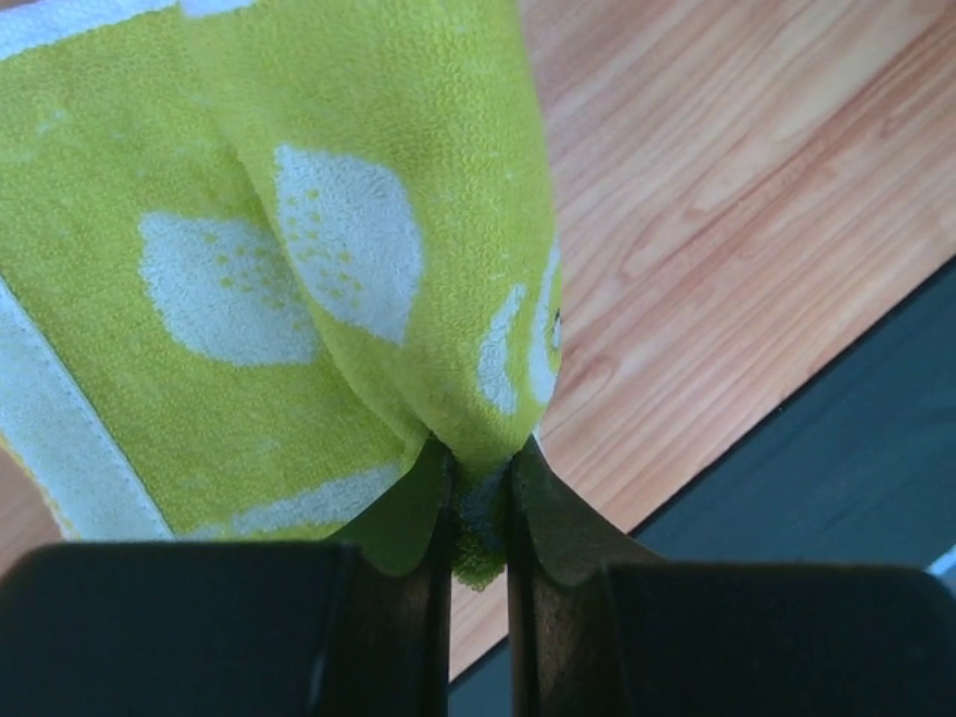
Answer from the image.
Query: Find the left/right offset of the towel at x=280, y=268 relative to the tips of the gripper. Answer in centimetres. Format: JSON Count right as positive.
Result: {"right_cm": -4.1}
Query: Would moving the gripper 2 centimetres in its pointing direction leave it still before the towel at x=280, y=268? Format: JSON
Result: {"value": false}
